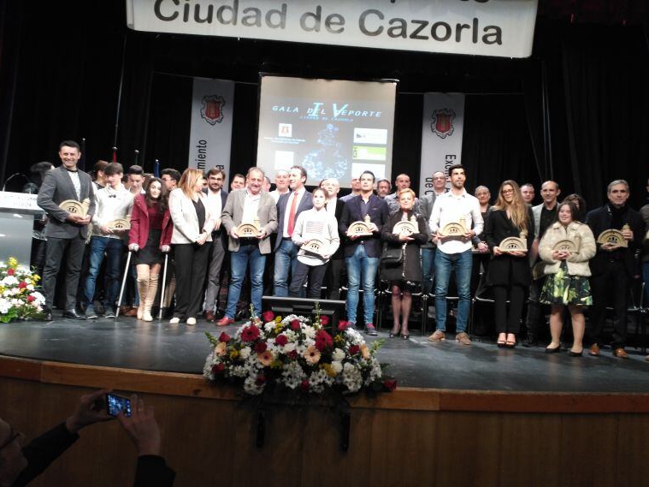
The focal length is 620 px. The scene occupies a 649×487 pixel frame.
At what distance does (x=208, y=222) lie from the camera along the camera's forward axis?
21.6ft

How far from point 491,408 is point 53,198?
4.73 meters

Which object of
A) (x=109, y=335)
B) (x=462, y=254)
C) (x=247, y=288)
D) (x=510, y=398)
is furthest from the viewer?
(x=247, y=288)

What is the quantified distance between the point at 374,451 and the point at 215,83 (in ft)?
28.5

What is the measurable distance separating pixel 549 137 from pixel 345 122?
304cm

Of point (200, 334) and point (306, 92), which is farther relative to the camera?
point (306, 92)

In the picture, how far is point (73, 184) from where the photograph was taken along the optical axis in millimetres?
6274

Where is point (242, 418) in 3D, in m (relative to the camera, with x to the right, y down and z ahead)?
(-0.46, 0.97, 3.46)

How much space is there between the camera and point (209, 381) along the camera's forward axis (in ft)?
11.4

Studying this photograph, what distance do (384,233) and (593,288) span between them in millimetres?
2068

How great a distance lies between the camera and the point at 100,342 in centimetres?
475

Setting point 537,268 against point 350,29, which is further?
point 350,29

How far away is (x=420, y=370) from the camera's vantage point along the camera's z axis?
4318mm

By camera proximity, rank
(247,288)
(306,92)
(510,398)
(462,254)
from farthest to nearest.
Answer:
(306,92), (247,288), (462,254), (510,398)

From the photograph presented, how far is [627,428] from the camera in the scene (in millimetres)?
3609

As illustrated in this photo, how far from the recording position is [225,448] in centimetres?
347

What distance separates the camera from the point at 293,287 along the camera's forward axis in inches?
256

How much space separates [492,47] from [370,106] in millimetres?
2463

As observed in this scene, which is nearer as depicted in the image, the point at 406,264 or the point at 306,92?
the point at 406,264

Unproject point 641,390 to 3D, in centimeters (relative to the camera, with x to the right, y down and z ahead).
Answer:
(197, 91, 386)

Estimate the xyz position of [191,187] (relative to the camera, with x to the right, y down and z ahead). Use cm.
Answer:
(-140, -58, 650)

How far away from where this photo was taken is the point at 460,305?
20.3 feet

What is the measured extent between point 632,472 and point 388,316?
14.1 feet
